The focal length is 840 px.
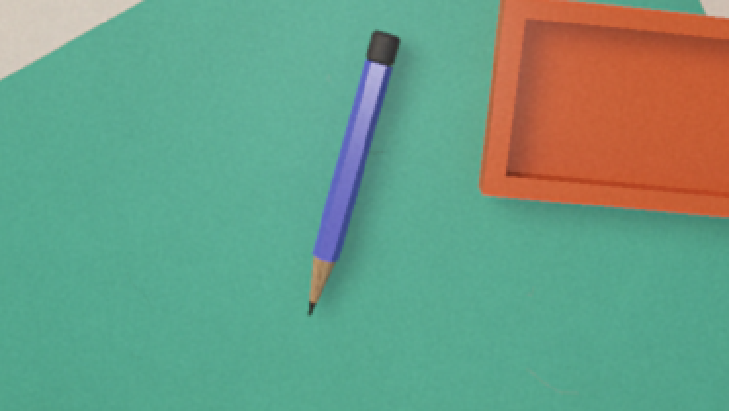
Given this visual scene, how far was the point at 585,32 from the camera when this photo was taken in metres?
0.240

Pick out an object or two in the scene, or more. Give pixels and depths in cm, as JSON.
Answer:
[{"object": "tray", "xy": [647, 108], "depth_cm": 24.4}, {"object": "pencil", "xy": [352, 159], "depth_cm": 24.5}]

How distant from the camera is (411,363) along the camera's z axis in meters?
0.268

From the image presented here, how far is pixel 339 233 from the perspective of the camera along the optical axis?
25.1 centimetres

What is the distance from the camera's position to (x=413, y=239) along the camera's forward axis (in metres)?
0.259

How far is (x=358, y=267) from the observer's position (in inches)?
10.29

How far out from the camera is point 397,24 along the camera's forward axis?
0.243m

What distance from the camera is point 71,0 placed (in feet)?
0.804
